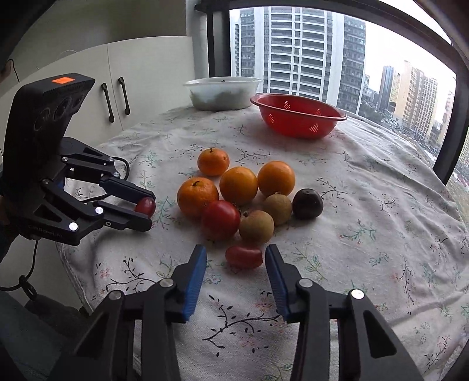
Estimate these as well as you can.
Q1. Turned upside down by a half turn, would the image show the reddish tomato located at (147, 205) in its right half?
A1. yes

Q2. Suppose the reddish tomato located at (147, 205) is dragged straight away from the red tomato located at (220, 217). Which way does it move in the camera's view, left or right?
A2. left

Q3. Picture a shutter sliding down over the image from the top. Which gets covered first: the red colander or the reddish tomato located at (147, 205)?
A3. the red colander

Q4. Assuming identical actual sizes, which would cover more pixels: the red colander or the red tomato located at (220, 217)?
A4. the red tomato

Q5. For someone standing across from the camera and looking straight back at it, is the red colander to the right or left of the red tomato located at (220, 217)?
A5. left

